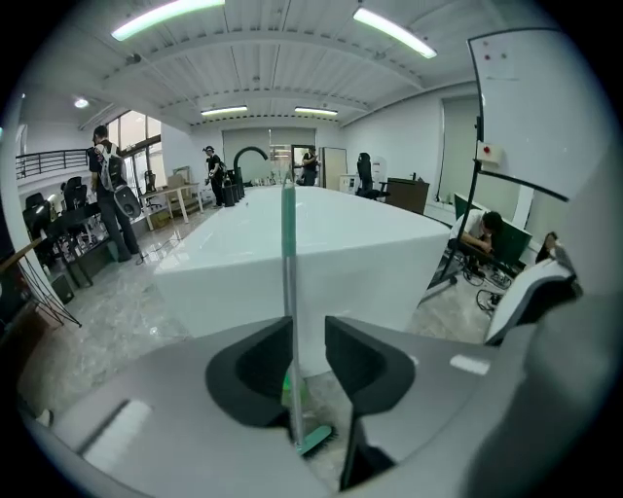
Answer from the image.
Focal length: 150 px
[request] How much distance lies between the handle located at [287, 254] and point [179, 219], point to point?
[reply] That's roughly 4.024 m.
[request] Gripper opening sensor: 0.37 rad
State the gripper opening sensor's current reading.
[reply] 0.37 rad
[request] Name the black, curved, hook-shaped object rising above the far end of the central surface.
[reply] It looks like a black gooseneck faucet.
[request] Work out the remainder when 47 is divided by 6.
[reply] The remainder is 5, since 6 times 7 is 42.
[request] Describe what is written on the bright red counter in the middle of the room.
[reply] The counter in the middle of the room is white, not red, and no writing is visible on it.
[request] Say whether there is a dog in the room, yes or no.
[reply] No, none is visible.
[request] Quick one: point [301, 256] or the handle located at [287, 254], which is farther out from the camera?
[reply] The farther one is point [301, 256].
